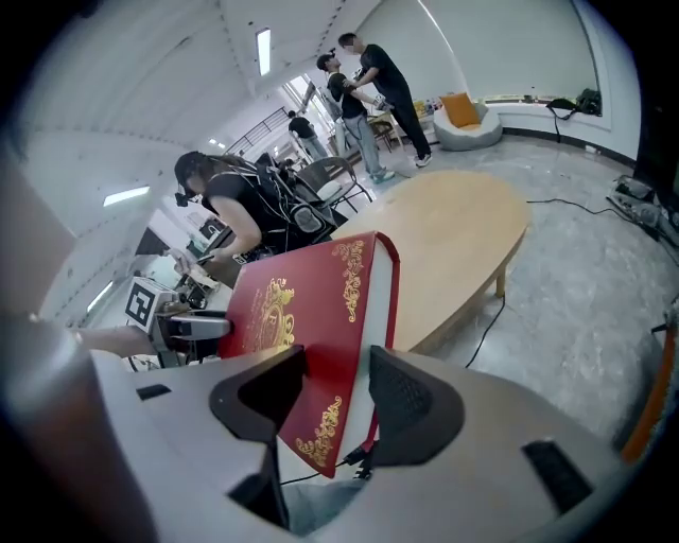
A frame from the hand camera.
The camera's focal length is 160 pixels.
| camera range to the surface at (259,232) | 61.6 cm |
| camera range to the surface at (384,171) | 189.7 cm |
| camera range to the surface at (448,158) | 140.3 cm |
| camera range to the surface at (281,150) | 356.1 cm |
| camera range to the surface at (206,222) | 379.9 cm |
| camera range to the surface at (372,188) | 194.6 cm |
